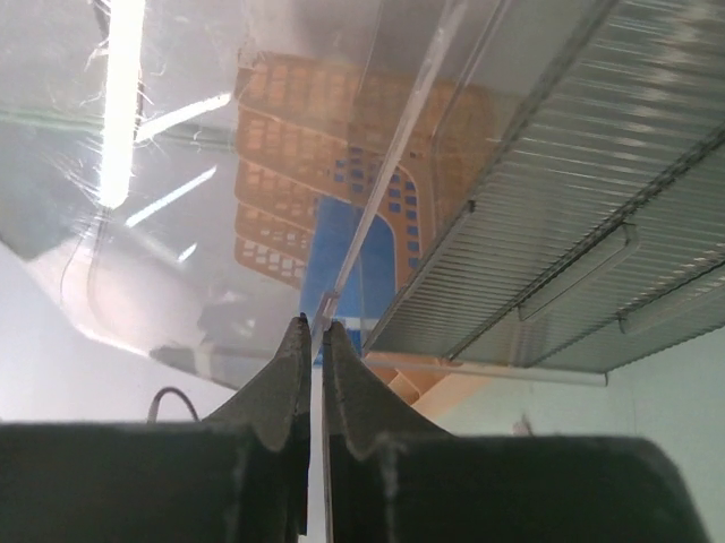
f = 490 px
Input: Next, the distance between the spot at (475, 482) and the spot at (570, 255). Answer in cm.
Output: It's about 19.9 cm.
Input: Next, the distance between the spot at (696, 376) and the spot at (634, 158). Answer in cm.
Output: It's about 14.4 cm.
Input: Next, the distance between the spot at (101, 458) and the spot at (687, 181). Answer in cm.
Output: It's about 20.8 cm.
Input: I need the depth offset of the spot at (634, 158) relative to the spot at (475, 482), please. Answer in cm.
Output: 14.3 cm behind.
Input: Could you estimate how far the spot at (570, 255) is from the camera? Answer in cm.
Output: That's 21.3 cm.
Input: Need to know the nearer one: the spot at (696, 376) or the spot at (608, 212).
Output: That would be the spot at (608, 212).
Input: closer to camera: the spot at (687, 181) or the spot at (101, 458)?
Output: Closer: the spot at (101, 458)
